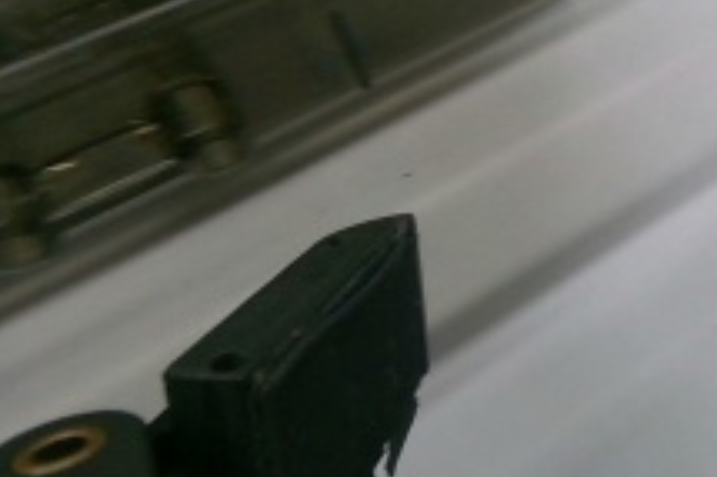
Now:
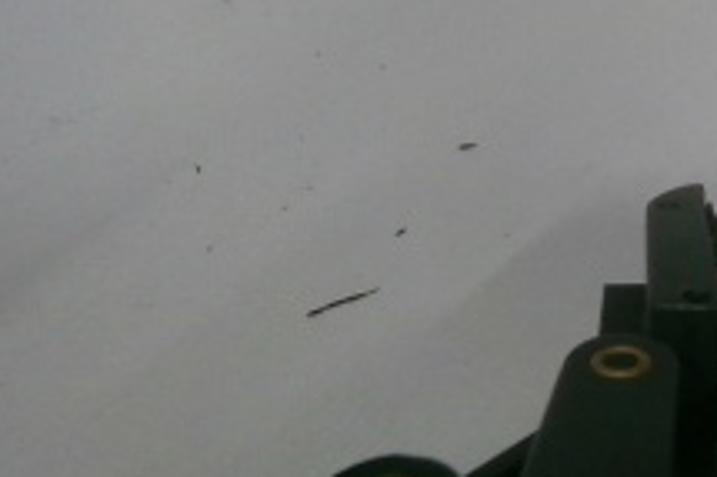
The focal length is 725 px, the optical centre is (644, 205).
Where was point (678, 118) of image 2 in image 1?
out of view
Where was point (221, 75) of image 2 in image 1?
out of view
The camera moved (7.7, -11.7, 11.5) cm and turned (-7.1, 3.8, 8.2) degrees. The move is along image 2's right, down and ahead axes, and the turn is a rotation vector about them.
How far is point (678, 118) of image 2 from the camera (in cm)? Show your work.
Match in image 1: out of view, so can't triangulate
Depth ≈ 12.5 cm
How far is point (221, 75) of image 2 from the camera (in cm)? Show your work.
Match in image 1: out of view, so can't triangulate
Depth ≈ 12.7 cm
